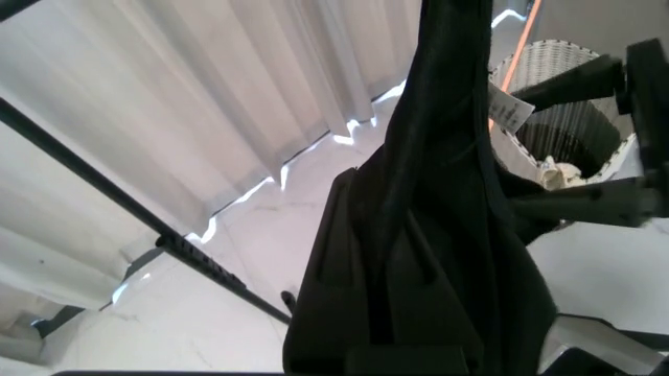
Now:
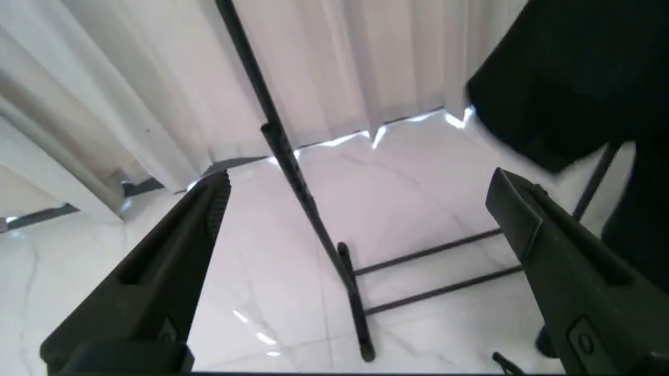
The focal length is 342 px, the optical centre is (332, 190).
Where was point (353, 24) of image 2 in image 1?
[218, 91]
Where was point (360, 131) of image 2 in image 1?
[264, 178]
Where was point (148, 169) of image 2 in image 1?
[58, 299]
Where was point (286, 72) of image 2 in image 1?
[171, 153]
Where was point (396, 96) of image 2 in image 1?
[284, 136]
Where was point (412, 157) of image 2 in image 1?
[319, 185]
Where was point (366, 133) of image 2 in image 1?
[270, 178]
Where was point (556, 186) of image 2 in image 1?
hidden
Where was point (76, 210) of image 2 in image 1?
out of view
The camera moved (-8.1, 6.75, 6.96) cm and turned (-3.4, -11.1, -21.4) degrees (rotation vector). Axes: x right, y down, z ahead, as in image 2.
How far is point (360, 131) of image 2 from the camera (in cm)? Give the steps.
Match in image 1: (264, 178)
Lens distortion: small
With the camera's turn undone = (264, 178) rotated by (3.4, 11.1, 21.4) degrees = (342, 147)
Shift in x = 342 − 360 = -18 px
Pixels from centre = 342 − 332 = 10 px
Depth = (focal length × move right − pixels from centre × move ahead) / shift = (342 × (-8.1) − 10 × 6.96) / (-18) = (-2770.2 − 69.6) / (-18) = -2839.8 / (-18) = 157.8 cm
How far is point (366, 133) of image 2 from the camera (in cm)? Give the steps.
Match in image 1: (270, 178)
Lens distortion: small
With the camera's turn undone = (270, 178) rotated by (3.4, 11.1, 21.4) degrees = (348, 149)
Shift in x = 348 − 366 = -18 px
Pixels from centre = 348 − 332 = 16 px
Depth = (focal length × move right − pixels from centre × move ahead) / shift = (342 × (-8.1) − 16 × 6.96) / (-18) = (-2770.2 − 111.36) / (-18) = -2881.56 / (-18) = 160.1 cm
